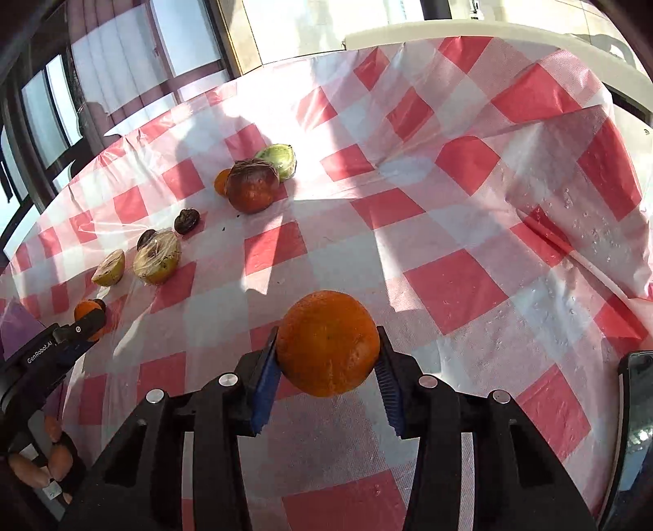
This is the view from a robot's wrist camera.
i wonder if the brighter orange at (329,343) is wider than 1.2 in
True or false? True
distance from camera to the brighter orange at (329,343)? 8.8 cm
